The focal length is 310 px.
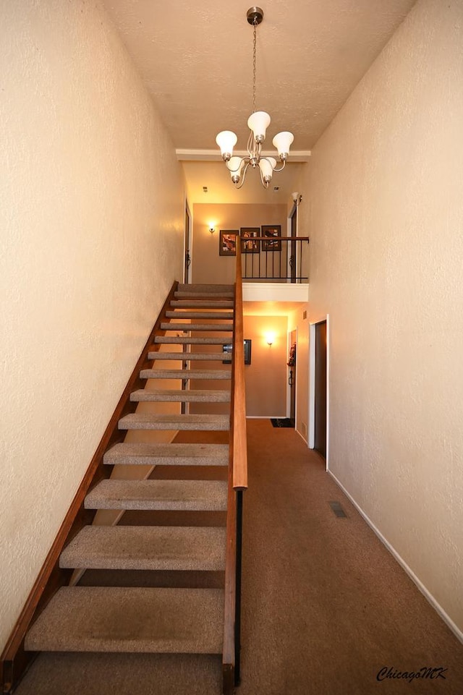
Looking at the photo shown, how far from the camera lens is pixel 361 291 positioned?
2.81 metres

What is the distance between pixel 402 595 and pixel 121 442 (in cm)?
214

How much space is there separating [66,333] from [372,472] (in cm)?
251

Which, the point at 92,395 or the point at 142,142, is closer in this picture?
the point at 92,395

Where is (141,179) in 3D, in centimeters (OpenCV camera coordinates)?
(-88, -163, 299)

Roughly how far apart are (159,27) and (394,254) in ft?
8.26

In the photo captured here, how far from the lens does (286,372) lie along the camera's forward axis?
266 inches

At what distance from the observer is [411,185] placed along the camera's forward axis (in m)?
2.06

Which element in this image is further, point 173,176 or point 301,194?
point 301,194

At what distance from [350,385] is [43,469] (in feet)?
8.55

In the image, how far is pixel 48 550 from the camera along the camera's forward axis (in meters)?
1.63

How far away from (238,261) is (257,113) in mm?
1815

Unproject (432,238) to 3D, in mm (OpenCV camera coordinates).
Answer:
(1216, -659, 1854)

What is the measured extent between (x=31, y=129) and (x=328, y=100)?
9.95 ft

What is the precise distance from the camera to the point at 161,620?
1493 millimetres

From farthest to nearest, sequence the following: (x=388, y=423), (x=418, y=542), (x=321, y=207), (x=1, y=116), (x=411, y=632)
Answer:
(x=321, y=207) > (x=388, y=423) > (x=418, y=542) > (x=411, y=632) > (x=1, y=116)

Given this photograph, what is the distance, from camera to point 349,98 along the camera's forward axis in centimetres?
308

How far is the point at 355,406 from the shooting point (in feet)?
9.53

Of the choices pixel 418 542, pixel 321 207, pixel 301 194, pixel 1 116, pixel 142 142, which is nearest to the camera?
pixel 1 116

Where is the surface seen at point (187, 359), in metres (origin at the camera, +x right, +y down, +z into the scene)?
(-0.47, 0.12, 3.28)

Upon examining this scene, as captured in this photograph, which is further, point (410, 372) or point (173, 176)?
point (173, 176)

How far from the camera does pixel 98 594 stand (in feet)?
5.34

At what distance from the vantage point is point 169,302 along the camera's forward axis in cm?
425
